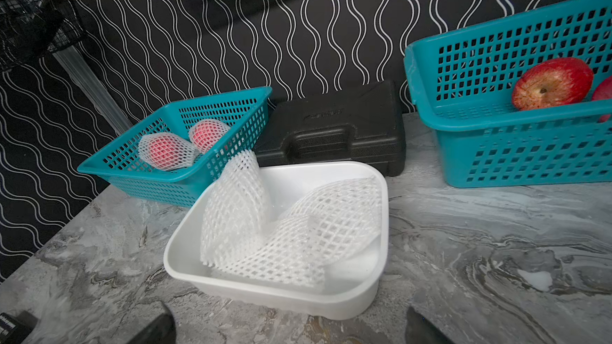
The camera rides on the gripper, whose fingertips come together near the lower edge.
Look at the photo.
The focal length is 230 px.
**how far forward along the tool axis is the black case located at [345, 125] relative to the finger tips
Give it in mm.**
291

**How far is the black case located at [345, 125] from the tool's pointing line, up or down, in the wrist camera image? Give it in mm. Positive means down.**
-20

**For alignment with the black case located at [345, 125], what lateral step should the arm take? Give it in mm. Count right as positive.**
+76

